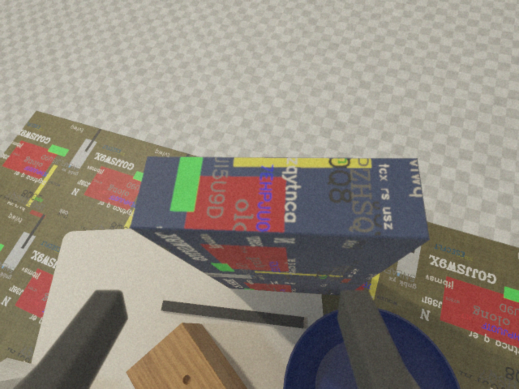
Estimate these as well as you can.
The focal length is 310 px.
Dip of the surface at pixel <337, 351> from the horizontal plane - 1°
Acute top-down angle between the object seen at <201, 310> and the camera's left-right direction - 7°
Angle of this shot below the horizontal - 66°
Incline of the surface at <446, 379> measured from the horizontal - 60°
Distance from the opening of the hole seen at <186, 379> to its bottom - 0.5 centimeters
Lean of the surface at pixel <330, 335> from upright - 41°
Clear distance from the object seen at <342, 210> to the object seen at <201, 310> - 2.3 centimeters
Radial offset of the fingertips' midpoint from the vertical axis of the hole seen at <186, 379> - 10.0 centimeters
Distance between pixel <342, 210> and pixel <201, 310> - 29.0 centimeters
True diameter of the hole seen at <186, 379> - 0.8 centimeters
